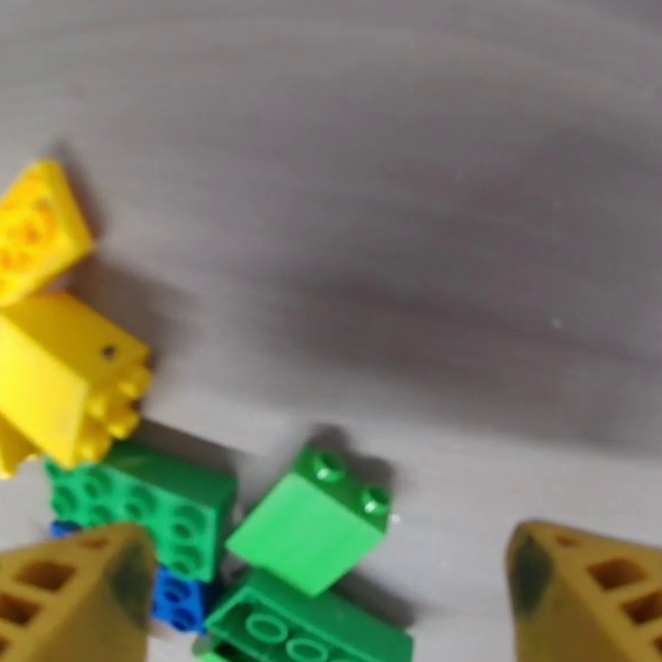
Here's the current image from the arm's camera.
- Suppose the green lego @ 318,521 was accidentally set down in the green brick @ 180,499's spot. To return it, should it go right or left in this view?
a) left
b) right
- b)
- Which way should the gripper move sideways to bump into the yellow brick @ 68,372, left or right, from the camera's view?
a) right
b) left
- b)
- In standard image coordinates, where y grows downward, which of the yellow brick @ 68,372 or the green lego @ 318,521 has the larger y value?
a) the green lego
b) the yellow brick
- a)
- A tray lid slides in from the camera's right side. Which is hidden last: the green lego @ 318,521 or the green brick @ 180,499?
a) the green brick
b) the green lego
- a)
